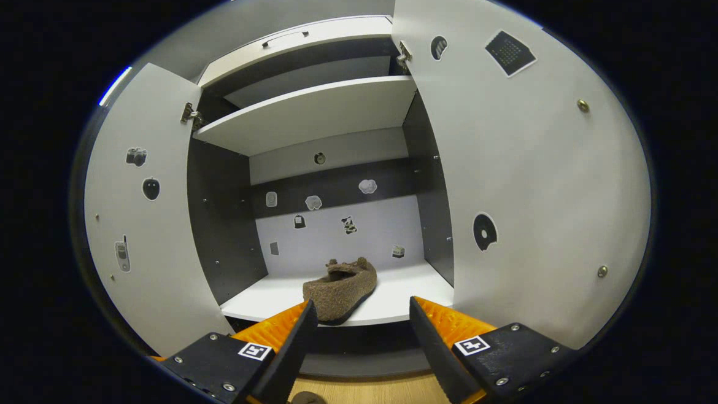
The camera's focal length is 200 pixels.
Query: What's the camera's distance to the brown fuzzy shoe at (340, 288)?
Result: The depth of the brown fuzzy shoe at (340, 288) is 28.6 cm.
Query: I'd like to know how much farther the spot at pixel (388, 308) is than the spot at pixel (453, 144) from where the camera is.
Result: Measured from the camera, the spot at pixel (388, 308) sits behind the spot at pixel (453, 144) by 8.6 cm.
Query: Checking: how far is the spot at pixel (418, 205) from my camera right now?
Result: The distance between the lens and the spot at pixel (418, 205) is 52.6 cm.
Query: Give me the depth of the spot at pixel (380, 296).
Result: The distance from the camera to the spot at pixel (380, 296) is 35.6 cm.
Query: Say the depth of the spot at pixel (304, 291).
Result: The image puts the spot at pixel (304, 291) at a depth of 28.6 cm.
